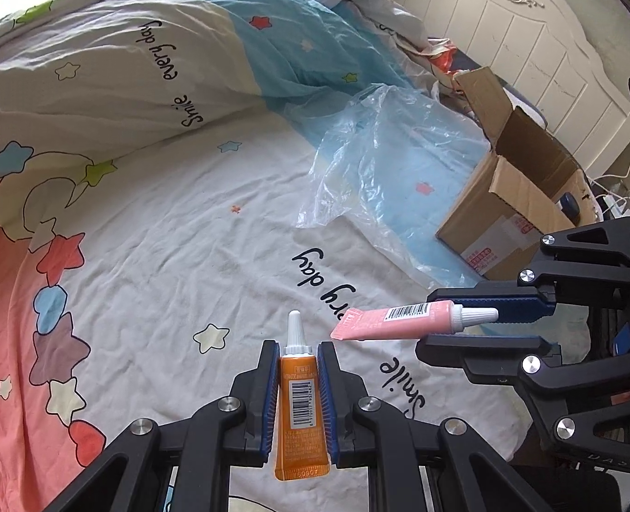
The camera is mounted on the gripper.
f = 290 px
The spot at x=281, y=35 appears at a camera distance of 363 mm.
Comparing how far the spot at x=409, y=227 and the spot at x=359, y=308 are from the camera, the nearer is the spot at x=359, y=308.
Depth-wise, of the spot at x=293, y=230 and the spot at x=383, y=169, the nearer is the spot at x=293, y=230.
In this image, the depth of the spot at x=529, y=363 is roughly 74 mm.
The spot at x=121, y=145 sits 326 mm from the camera.
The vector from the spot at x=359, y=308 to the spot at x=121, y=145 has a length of 395 mm.
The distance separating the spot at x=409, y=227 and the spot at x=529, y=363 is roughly 300 mm.
